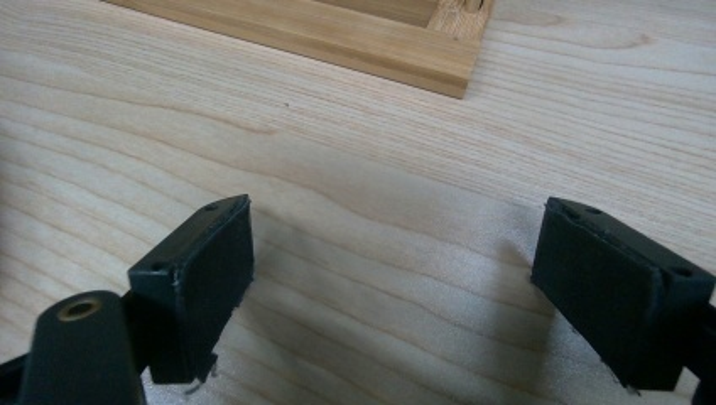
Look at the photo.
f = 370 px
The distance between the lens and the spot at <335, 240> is 108 mm.
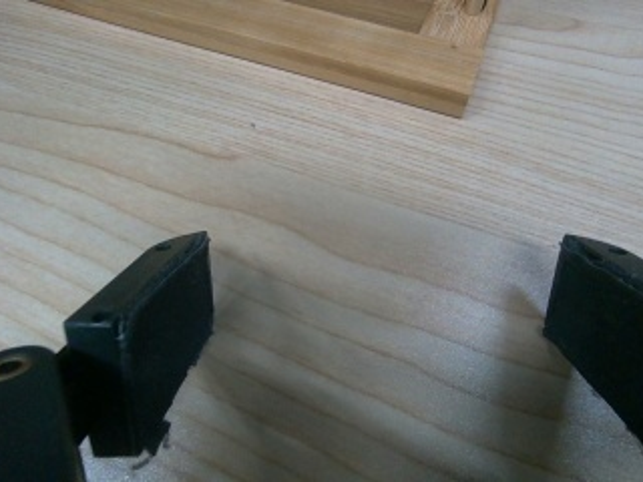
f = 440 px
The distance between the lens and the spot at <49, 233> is 117 mm.
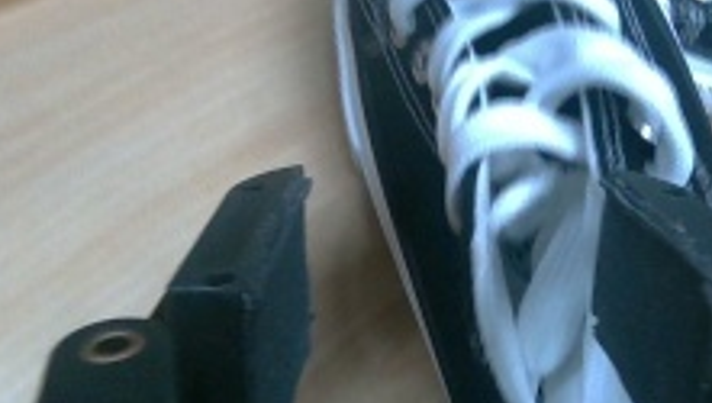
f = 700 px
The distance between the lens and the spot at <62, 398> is 64 mm.
